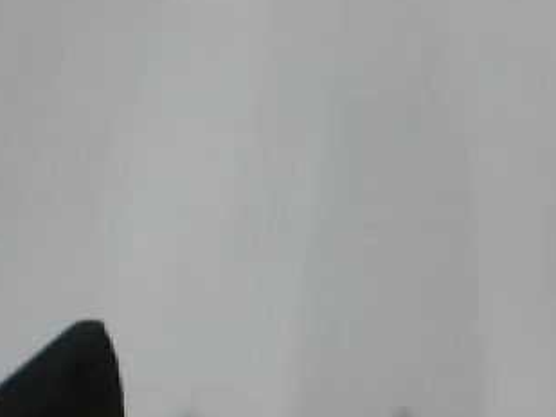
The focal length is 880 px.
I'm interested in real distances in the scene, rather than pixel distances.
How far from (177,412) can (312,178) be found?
0.10 metres

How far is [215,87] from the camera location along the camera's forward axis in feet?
1.20

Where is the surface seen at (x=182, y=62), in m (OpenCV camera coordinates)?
(-0.039, -0.061, 0.372)

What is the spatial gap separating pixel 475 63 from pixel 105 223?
16.8 cm

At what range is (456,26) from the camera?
0.39 m

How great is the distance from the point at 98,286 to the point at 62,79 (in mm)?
98

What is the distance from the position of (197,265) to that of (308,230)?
0.04 meters

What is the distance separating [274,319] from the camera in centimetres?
30.4

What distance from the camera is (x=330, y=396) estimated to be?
288mm

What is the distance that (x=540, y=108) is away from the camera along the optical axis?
14.10 inches

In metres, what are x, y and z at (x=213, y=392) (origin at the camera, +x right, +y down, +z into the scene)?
(-0.021, 0.059, 0.289)

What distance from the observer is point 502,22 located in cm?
38.7

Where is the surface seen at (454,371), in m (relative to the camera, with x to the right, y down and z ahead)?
(0.059, 0.055, 0.293)

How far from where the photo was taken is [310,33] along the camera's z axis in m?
0.38

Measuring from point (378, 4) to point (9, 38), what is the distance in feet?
0.51

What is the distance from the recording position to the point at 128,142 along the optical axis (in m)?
0.35

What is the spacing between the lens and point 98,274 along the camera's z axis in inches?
12.37

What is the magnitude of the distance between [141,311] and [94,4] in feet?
0.50
